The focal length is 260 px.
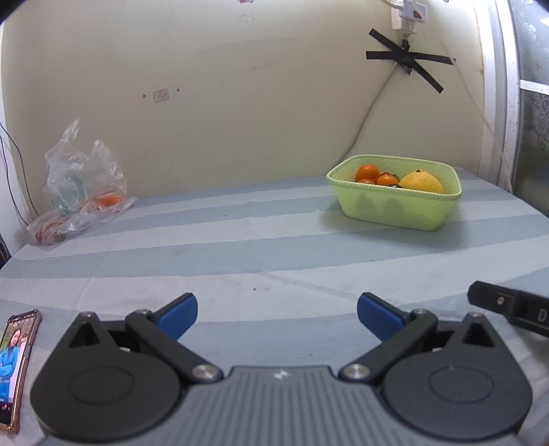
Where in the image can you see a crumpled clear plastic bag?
[79, 185]

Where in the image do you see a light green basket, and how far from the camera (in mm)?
[394, 210], 277 mm

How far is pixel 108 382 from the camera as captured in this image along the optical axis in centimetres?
4.7

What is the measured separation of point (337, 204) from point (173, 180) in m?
0.356

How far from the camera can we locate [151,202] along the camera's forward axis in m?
0.495

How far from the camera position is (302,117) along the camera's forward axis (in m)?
0.464

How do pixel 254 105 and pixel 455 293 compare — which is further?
pixel 254 105

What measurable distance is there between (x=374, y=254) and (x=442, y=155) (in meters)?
0.440

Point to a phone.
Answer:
(15, 360)

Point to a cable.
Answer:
(373, 103)

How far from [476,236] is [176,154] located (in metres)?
0.546

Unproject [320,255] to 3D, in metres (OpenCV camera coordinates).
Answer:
(0.041, 0.019, 0.264)

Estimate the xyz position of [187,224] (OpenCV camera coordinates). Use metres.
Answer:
(-0.139, -0.018, 0.363)

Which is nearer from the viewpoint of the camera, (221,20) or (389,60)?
(221,20)

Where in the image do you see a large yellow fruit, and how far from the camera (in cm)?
(424,181), 26.5 cm

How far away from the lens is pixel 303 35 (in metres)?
0.375

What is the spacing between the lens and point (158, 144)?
18.58 inches

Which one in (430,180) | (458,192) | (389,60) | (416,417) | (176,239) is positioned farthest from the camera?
(389,60)

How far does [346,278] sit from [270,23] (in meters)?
0.468

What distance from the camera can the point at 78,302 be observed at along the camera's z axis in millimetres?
223

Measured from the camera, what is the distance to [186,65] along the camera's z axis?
0.393 m

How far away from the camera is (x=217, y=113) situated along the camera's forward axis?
452mm
